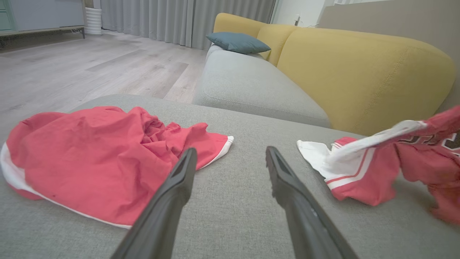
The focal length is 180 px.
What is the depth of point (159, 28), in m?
3.188
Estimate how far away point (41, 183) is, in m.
0.173
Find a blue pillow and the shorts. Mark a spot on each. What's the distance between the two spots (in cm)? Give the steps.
Blue pillow: pixel (237, 42), depth ~ 155.3 cm
Shorts: pixel (90, 158), depth ~ 20.7 cm
Difference across the image ~ 90.1 cm
Depth difference = 155.3 - 20.7 = 134.6 cm
Distance = sqrt(difference across the image**2 + depth difference**2) = sqrt(90.1**2 + 134.6**2) = 162.0 cm
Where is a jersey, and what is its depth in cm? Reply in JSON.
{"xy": [413, 161], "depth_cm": 25.6}
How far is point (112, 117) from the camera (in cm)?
22.7
